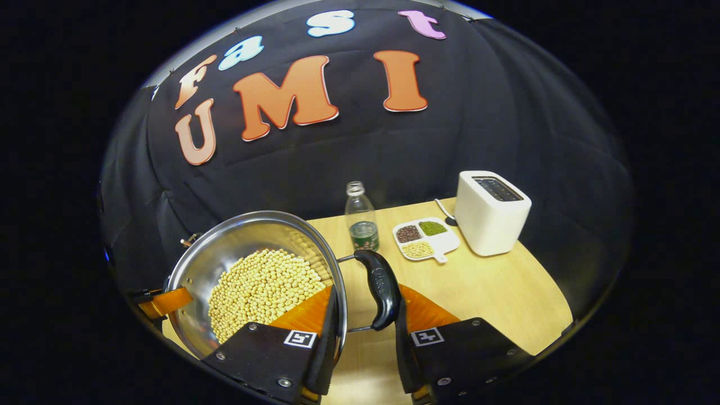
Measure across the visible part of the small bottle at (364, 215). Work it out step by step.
True size ~ 5.7 cm
Edges: (345, 219), (375, 214)
Size in pixels = sqrt((375 - 345)**2 + (219 - 214)**2) = 30 px
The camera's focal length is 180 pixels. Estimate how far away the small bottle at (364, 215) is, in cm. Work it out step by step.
Depth = focal length * true size / size in pixels = 180 * 5.7 / 30 = 34.2 cm
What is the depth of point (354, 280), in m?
0.378
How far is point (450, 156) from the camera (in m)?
0.616
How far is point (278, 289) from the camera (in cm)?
18.3
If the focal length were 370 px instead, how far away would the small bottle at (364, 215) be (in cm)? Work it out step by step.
Depth = focal length * true size / size in pixels = 370 * 5.7 / 30 = 70.3 cm
